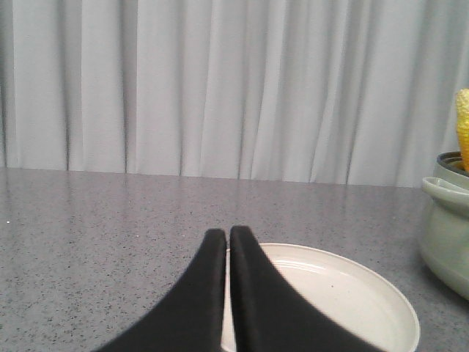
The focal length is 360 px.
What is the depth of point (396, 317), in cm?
31.6
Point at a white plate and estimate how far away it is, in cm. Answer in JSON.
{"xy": [349, 292], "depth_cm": 36.3}
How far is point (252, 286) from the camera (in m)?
0.081
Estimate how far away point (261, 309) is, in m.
0.071
